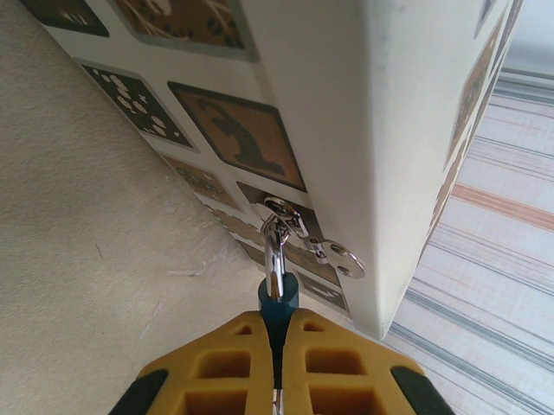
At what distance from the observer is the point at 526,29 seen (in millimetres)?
638

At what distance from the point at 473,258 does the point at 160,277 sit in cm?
64.1

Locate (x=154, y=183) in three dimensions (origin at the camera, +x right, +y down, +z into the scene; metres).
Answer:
(-0.046, -0.008, 0.130)

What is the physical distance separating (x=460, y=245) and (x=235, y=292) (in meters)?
0.572

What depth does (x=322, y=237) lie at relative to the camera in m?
0.093

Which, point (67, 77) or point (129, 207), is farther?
point (129, 207)

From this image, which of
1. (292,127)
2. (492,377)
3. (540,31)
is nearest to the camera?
(292,127)

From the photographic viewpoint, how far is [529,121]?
0.646 m

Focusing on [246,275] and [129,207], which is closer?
[129,207]

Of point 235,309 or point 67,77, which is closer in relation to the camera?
point 67,77

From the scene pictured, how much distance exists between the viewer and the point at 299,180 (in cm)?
7.3

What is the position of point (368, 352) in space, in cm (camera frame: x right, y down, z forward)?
(1.9, 3.0, 6.8)

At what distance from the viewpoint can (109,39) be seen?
7.0 cm

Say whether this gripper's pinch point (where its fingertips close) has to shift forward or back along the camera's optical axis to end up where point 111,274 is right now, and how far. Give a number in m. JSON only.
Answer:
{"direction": "forward", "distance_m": 0.035}

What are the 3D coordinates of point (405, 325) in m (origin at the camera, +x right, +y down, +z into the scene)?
(0.253, 0.231, 0.643)

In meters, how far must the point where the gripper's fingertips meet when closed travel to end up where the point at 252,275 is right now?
0.135

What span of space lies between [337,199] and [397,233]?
1.14 inches

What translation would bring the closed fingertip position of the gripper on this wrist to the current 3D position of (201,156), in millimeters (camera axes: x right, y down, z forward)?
(-22, -48, 3)

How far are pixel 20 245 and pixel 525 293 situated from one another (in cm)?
72.2

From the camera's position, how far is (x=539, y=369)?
0.552 metres

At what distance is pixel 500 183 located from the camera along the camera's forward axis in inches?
25.20

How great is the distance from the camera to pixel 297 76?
4.8cm

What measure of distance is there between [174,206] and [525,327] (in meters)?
0.672

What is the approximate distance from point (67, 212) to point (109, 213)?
15 millimetres

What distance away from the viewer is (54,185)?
9.9cm

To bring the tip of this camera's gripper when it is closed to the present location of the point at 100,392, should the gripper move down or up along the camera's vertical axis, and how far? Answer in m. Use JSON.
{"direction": "down", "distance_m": 0.050}

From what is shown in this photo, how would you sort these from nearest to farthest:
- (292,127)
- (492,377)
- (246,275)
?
(292,127)
(246,275)
(492,377)
